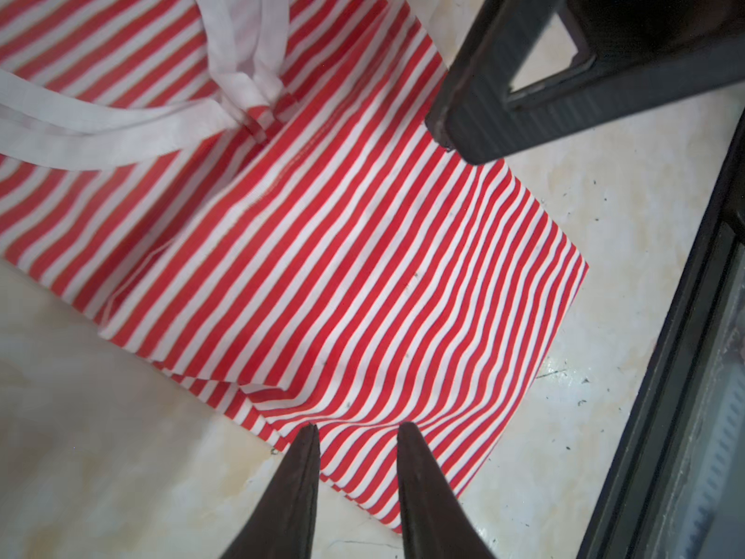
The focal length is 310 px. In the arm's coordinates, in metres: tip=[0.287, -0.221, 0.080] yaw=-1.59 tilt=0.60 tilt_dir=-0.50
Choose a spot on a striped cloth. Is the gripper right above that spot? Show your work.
Striped cloth: pixel (346, 280)
Where the gripper would land: (322, 400)
Offset right in the picture ≈ 0.011 m
Offset up in the picture ≈ 0.049 m
Picture right, in the arm's axes = (cos(yaw), sin(yaw)) = (cos(-1.59), sin(-1.59)) = (-0.019, -1.000)
Picture up, in the arm's axes = (-sin(yaw), cos(yaw)) = (1.000, -0.019)
Move = offset right · picture right + offset up · picture up = 0.011 · (-0.019, -1.000) + 0.049 · (1.000, -0.019) = (0.049, -0.012) m
Goal = tip + move = (0.287, -0.221) + (0.049, -0.012) = (0.336, -0.233) m
Length of the move = √(0.049² + (-0.012)²) = 0.050 m
Lined up (within 0.02 m)? 0.050 ≥ 0.02, so no
